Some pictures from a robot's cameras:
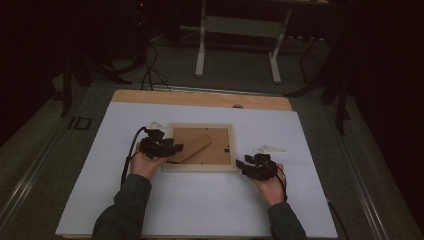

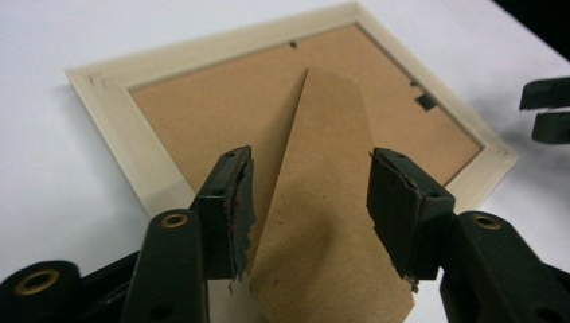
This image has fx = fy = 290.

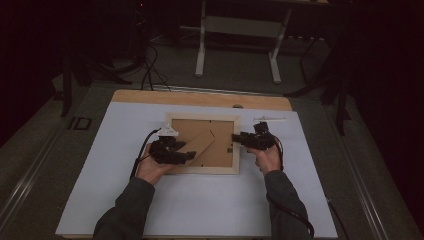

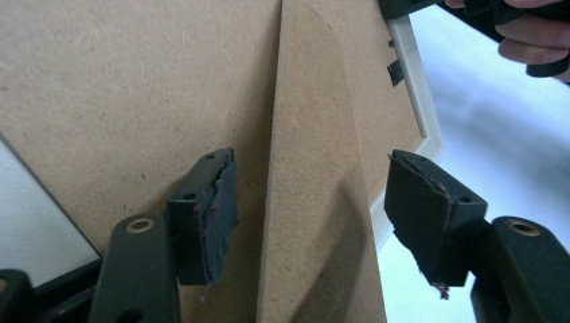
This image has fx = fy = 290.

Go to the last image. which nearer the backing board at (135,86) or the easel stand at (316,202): the easel stand
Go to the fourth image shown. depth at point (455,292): 19cm
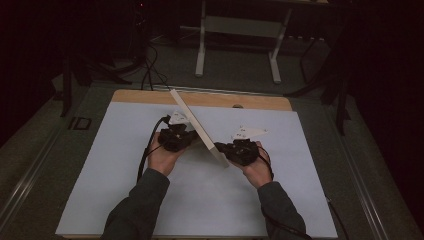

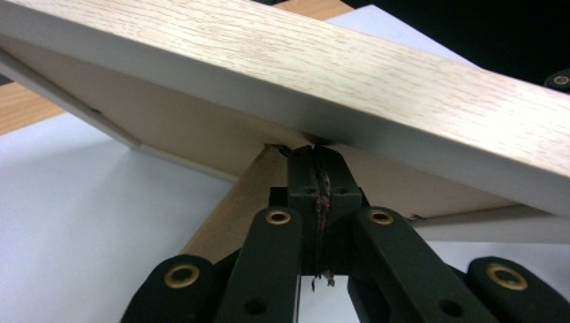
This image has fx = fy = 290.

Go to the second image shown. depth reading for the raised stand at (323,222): 10cm
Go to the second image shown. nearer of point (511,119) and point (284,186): point (284,186)
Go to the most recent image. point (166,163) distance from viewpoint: 26cm
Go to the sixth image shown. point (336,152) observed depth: 11cm
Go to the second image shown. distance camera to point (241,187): 9cm
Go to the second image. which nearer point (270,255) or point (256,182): point (270,255)
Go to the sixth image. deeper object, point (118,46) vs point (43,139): point (43,139)
